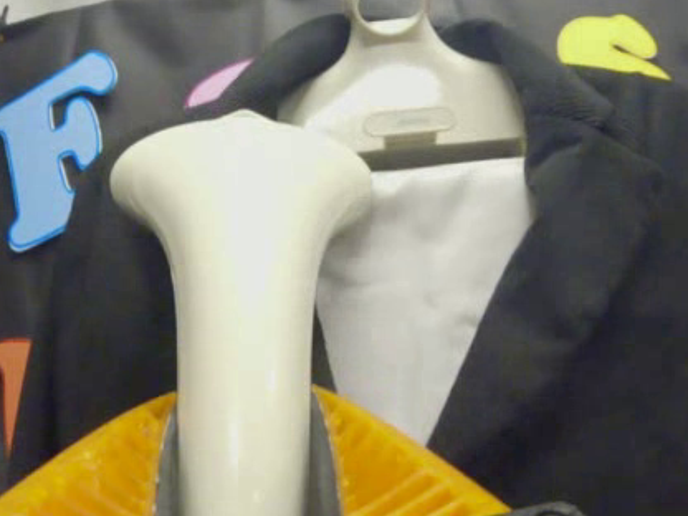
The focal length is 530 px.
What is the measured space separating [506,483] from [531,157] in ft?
0.552

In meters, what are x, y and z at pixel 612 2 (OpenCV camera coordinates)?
(0.500, -0.476, 0.745)

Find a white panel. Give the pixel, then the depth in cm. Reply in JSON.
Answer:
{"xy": [410, 288], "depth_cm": 23.8}

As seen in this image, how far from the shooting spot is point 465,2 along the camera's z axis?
2.589ft

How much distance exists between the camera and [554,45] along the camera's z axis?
0.739 metres

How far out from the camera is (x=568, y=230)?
21.4cm

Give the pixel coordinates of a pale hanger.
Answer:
(402, 71)

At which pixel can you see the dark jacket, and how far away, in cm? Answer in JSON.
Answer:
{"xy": [617, 321], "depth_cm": 21.0}

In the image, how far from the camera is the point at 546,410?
0.653 feet

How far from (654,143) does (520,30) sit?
0.623 m

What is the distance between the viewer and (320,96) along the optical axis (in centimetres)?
29.1

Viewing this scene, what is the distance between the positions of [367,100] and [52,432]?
0.272 meters

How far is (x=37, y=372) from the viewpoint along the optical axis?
0.854 feet

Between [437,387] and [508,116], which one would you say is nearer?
[437,387]

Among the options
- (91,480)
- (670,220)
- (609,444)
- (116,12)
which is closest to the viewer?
(91,480)

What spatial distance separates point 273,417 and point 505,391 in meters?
0.114

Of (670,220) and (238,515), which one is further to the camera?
(670,220)

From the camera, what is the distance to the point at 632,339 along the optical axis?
0.209 meters

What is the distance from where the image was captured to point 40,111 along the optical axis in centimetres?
79.3

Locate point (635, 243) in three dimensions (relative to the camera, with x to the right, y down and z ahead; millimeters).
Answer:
(130, -2, 211)

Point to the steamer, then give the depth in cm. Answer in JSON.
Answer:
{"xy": [240, 371], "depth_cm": 12.2}
